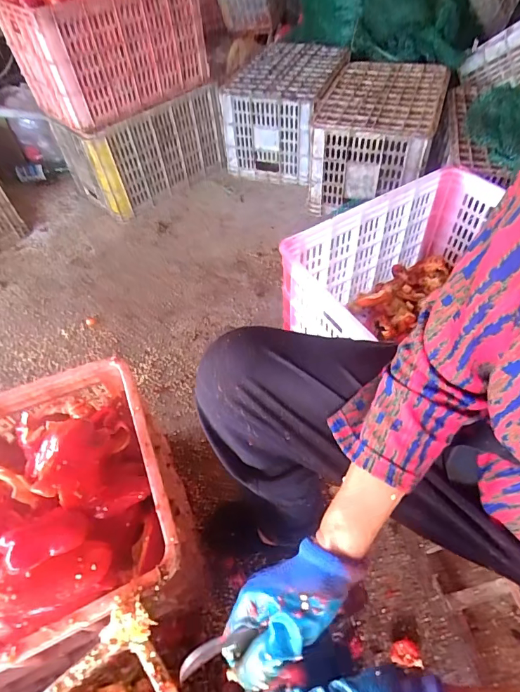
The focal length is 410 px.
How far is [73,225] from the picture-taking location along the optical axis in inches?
55.25

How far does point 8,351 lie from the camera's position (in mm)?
1070

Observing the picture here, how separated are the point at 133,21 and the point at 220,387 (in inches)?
43.68

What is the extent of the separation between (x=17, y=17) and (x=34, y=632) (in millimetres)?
1278

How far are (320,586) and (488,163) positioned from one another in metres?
1.051

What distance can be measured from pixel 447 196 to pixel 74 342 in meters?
1.028

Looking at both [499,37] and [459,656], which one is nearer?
[459,656]

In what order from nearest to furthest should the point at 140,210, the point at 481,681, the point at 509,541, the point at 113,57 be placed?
the point at 509,541 → the point at 481,681 → the point at 113,57 → the point at 140,210

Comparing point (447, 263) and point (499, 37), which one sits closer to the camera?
point (447, 263)

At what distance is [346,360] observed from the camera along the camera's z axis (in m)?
0.457

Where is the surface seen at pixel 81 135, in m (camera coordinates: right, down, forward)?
(-0.523, -0.619, 1.190)

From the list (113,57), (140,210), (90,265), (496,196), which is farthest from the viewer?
(140,210)

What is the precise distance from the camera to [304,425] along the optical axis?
16.63 inches

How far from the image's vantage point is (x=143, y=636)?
1.435ft

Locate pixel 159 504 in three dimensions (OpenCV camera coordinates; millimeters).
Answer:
(-128, 201, 514)

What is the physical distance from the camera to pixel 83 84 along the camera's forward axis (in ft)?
3.479

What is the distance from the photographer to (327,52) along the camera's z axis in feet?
5.398

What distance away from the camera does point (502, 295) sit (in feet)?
0.903

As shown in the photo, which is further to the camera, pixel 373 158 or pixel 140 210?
pixel 140 210

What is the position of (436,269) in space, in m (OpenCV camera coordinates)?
(0.480, -0.208, 1.106)

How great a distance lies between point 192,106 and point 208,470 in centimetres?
122.2

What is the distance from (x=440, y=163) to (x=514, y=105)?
205mm

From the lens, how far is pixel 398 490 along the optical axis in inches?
14.14
